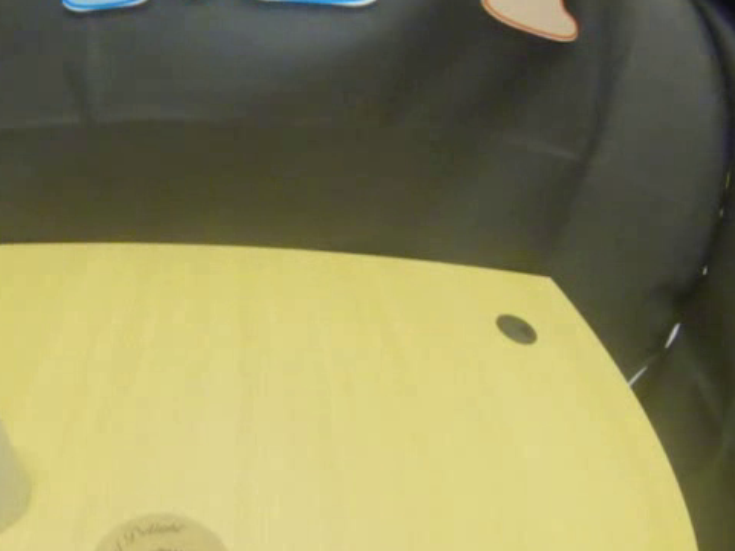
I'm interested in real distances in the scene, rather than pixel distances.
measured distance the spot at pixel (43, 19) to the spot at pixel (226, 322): 47.7 centimetres
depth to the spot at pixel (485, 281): 63.8 centimetres
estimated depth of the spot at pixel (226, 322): 43.4 centimetres
